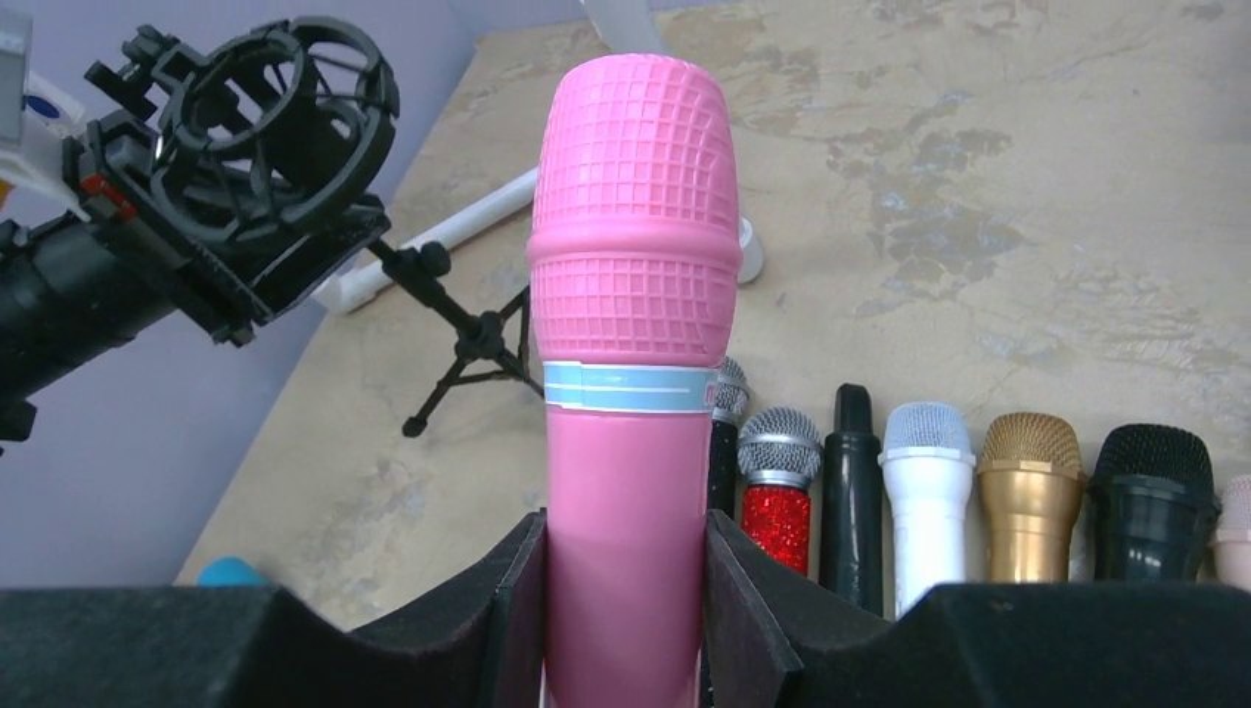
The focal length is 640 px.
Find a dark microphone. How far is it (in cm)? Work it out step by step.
Location: (848, 575)
Opposite edges: (823, 500), (881, 500)
Apparent span = 881 - 823 = 58 px
Physical span ~ 3.1 cm
Distance from the camera = focal length * physical span / apparent span = 640 * 3.1 / 58 = 34.2 cm
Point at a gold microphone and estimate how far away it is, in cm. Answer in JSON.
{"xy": [1031, 478], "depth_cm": 31.2}
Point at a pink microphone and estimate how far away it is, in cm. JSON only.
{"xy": [636, 257], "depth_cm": 11.8}
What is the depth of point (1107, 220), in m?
0.395
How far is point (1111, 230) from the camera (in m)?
0.391
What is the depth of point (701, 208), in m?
0.121
